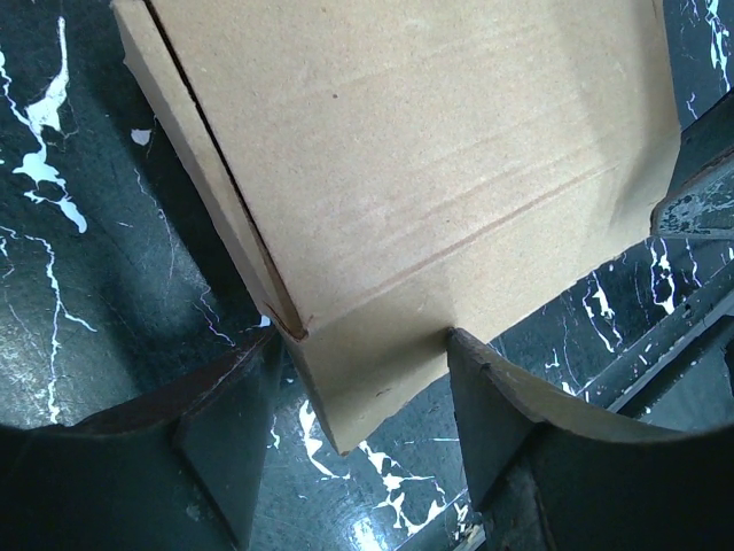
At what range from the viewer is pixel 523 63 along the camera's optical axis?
146mm

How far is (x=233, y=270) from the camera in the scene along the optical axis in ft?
0.531

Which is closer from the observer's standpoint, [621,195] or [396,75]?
[396,75]

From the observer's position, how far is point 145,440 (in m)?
0.060

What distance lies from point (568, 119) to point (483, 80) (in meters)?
0.039

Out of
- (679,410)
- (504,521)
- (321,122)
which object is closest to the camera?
(504,521)

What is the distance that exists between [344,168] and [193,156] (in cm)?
3.8

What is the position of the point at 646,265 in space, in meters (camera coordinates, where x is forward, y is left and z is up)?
(0.276, -0.173, 0.009)

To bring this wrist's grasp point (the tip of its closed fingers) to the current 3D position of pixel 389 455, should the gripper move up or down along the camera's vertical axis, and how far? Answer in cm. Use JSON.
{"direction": "down", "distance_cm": 5.7}

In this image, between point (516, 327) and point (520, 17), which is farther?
point (516, 327)

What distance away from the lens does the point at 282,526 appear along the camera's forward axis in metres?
0.174

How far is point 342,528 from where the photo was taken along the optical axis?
7.32 inches

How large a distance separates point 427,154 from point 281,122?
0.043m

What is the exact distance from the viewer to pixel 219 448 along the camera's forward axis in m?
0.090

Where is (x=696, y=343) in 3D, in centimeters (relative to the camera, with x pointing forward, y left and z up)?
(32.0, -23.8, -4.6)

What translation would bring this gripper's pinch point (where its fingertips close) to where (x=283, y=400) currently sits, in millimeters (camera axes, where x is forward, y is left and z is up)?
(23, 31, -27)

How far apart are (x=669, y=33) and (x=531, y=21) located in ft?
0.658

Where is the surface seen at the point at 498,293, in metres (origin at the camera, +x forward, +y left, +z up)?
(0.157, -0.045, -0.005)

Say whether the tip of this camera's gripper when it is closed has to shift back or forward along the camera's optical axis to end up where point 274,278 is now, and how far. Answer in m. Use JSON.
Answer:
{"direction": "back", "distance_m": 0.033}

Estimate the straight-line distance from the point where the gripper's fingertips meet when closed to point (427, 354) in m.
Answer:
0.022

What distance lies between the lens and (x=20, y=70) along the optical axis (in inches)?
5.17

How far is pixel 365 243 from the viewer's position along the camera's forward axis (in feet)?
0.406

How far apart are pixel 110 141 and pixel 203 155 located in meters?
0.057

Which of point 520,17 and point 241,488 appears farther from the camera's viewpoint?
point 520,17

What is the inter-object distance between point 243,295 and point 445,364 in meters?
0.076

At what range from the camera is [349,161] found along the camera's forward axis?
120 mm

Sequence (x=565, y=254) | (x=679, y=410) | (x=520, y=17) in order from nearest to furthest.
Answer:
(x=520, y=17)
(x=565, y=254)
(x=679, y=410)
